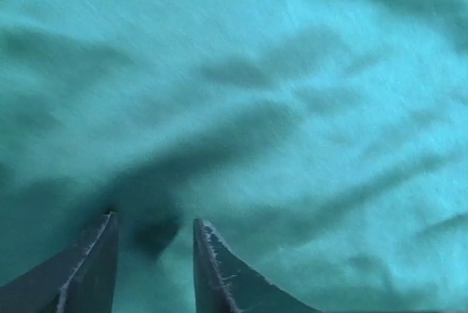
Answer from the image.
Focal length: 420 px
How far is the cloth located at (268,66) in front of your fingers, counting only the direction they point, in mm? 49 mm
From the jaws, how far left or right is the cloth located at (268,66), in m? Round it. right 0.04 m
